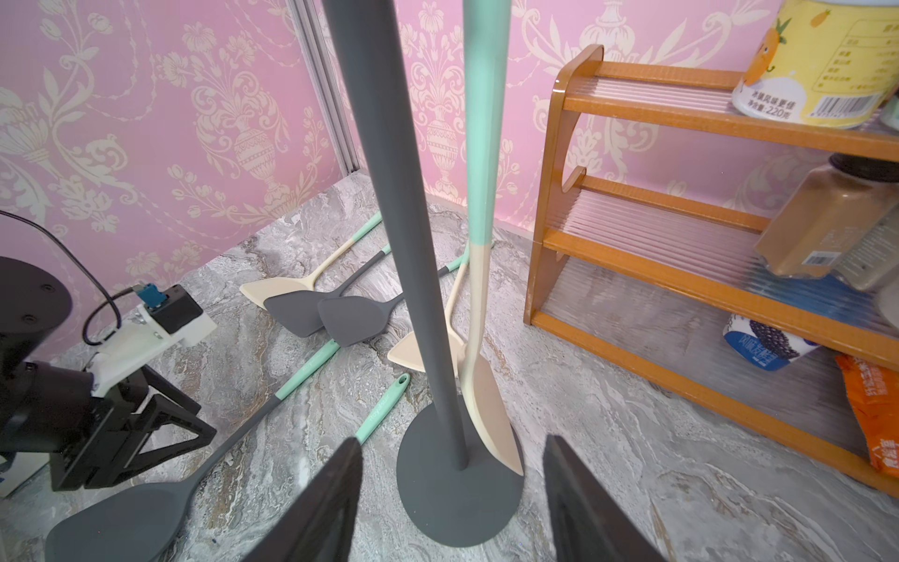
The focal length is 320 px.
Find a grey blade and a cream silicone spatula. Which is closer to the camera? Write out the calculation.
Grey blade: pixel (354, 317), depth ~ 46.7 cm
Cream silicone spatula: pixel (491, 40), depth ~ 8.7 cm
Depths: 8.7 < 46.7
Answer: cream silicone spatula
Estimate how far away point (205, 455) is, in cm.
37.6
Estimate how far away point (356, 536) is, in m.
0.314
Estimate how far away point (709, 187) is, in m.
0.405
